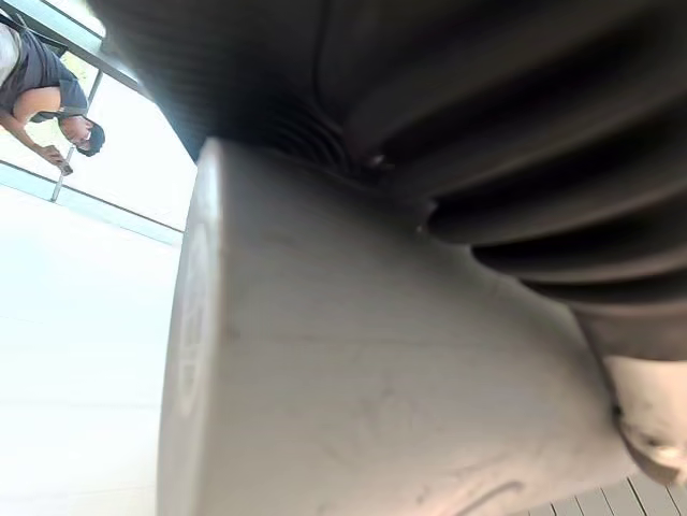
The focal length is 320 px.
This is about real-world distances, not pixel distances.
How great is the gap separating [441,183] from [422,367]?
0.037 meters

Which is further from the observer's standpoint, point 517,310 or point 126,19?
point 517,310

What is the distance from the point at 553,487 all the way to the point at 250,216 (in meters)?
0.100

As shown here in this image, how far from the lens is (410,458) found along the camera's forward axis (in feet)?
0.215

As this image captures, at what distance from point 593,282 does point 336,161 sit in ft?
0.194

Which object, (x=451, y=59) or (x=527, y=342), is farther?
(x=527, y=342)

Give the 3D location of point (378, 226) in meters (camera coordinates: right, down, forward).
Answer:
(0.006, -0.009, 0.070)

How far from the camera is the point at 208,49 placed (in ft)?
0.177

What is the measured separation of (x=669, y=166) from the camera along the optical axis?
0.155 feet

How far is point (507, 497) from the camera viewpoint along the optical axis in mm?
77

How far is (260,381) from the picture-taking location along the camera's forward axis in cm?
5.6

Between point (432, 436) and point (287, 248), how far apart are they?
0.049 m

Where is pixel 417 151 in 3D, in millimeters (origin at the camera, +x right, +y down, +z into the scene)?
(12, -22, 61)

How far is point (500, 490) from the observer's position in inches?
3.01

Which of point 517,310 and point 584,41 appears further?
point 517,310

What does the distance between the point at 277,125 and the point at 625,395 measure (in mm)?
107

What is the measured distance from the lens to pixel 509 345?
78 mm

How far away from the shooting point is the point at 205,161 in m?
0.071

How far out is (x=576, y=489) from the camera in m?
0.088

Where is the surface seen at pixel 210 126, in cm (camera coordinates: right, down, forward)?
(-3.0, -3.0, 6.9)

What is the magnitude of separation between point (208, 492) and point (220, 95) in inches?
2.72
